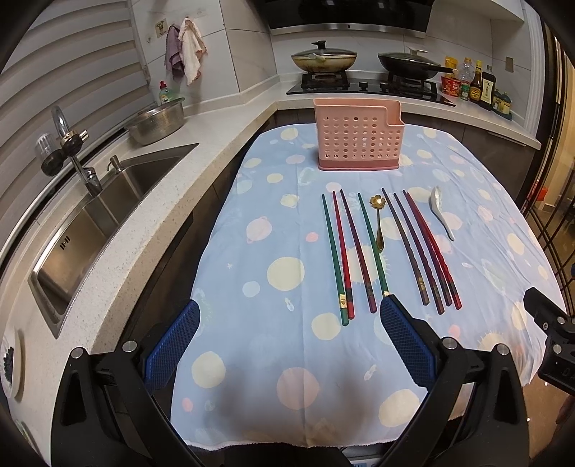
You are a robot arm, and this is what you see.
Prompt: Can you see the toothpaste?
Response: no

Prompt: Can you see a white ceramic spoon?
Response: yes

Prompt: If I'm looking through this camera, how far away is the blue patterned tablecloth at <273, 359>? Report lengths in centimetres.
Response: 21.7

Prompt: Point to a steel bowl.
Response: <158, 120>

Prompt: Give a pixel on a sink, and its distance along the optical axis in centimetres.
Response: <101, 216>, 54.4 cm

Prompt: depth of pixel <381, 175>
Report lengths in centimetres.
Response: 42.3

